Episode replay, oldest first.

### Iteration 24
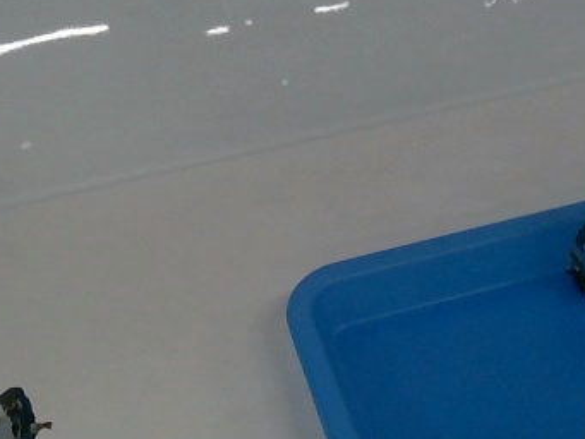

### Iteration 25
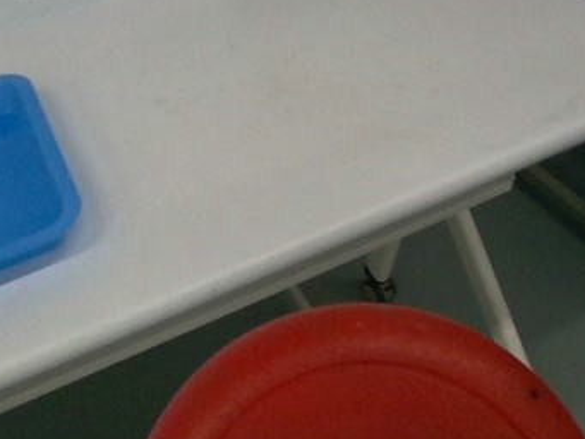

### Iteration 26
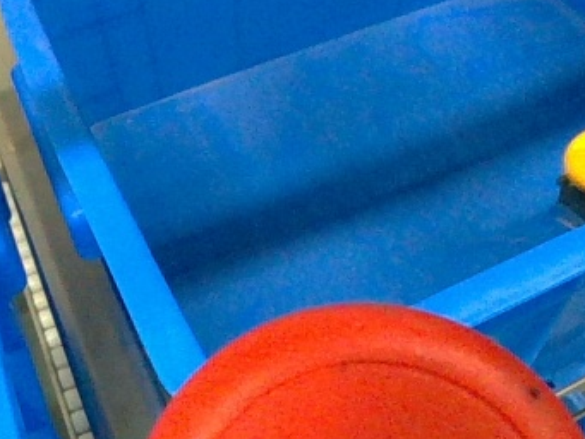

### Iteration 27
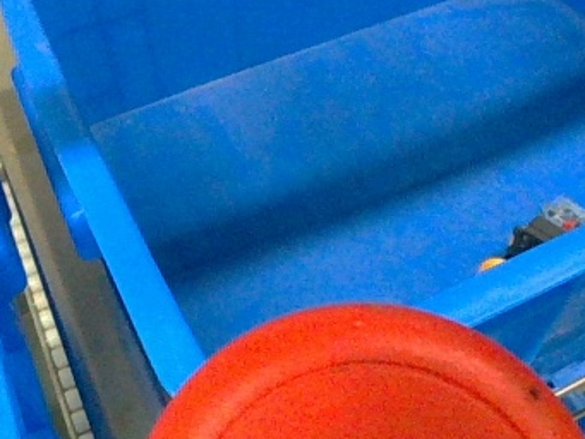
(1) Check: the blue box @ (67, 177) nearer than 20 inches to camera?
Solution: yes
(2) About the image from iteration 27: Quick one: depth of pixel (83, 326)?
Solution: 14.5 inches
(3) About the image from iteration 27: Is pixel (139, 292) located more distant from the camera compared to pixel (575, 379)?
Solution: no
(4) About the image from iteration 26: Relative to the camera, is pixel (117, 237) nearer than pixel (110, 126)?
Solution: yes
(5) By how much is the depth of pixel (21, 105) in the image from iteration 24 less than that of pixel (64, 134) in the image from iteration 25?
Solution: 5.1 inches
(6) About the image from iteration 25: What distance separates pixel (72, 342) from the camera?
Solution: 17.9 inches
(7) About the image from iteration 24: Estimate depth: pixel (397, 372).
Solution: 14.3 inches
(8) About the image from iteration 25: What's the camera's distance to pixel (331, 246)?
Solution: 20.4 inches
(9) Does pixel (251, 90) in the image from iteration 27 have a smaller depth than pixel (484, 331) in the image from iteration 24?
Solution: no
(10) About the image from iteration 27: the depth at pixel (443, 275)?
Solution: 16.5 inches
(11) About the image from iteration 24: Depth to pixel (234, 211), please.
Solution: 18.9 inches
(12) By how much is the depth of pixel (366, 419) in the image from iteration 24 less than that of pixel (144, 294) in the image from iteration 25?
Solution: 5.4 inches
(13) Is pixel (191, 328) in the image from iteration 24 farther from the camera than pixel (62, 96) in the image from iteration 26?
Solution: yes
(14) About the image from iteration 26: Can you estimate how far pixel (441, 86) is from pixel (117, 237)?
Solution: 13.8 inches
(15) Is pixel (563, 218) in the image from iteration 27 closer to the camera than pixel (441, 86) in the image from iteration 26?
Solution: yes
